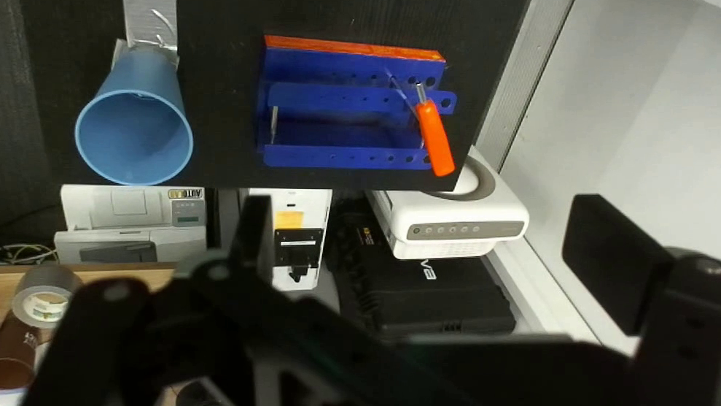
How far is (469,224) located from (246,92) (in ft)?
3.472

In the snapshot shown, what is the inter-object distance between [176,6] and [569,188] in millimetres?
1484

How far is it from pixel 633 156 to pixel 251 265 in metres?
1.567

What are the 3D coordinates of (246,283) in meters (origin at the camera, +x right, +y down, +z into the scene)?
(-0.023, 0.016, 0.107)

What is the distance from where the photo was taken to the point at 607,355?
9.4cm

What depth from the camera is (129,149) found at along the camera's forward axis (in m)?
0.462

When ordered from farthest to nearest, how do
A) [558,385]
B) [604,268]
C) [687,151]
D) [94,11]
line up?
[687,151] > [94,11] > [604,268] > [558,385]

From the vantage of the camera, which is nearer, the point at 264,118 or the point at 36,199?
the point at 264,118

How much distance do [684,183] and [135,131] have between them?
1.304 m

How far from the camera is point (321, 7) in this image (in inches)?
19.81

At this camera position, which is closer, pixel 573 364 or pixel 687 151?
pixel 573 364

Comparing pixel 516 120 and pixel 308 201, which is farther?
pixel 516 120

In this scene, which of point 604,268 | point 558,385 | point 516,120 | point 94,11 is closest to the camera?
point 558,385

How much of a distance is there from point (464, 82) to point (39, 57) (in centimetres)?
42.6

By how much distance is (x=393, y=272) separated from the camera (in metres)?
1.576

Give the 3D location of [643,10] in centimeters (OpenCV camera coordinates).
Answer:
(74.6, -51.0, 145.2)

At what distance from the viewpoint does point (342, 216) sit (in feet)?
5.807

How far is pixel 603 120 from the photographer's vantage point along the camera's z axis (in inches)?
62.24

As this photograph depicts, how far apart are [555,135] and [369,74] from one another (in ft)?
4.617

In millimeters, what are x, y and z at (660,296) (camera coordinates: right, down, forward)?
(55, 17, 101)

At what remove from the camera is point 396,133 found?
0.567m

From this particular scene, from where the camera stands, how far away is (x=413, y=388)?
7.3 centimetres

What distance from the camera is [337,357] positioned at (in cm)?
8.1
